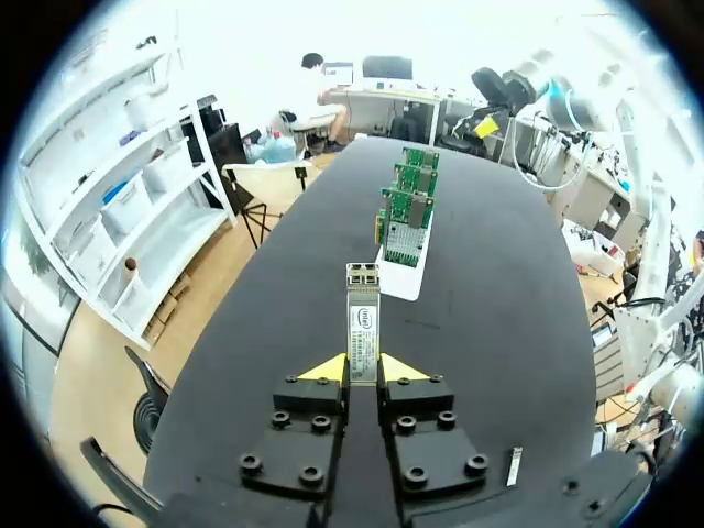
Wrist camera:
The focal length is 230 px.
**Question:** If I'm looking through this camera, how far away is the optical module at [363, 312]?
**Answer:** About 4.2 inches.

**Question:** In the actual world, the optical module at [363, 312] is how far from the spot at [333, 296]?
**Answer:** About 9.6 inches.

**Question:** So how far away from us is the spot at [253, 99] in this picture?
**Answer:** About 71.2 inches.

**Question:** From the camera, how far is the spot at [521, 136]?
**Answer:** About 77.6 inches.

